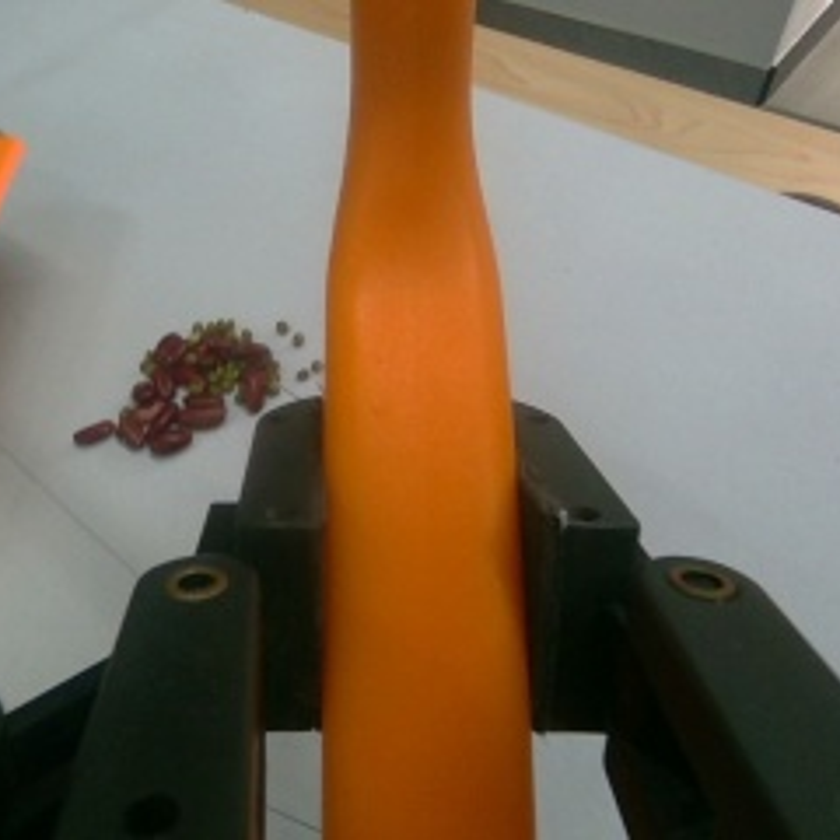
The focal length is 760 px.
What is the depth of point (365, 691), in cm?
7.7
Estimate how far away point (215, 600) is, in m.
0.07
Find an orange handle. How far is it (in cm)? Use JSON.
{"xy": [425, 726], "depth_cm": 7.5}
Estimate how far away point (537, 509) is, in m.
0.08
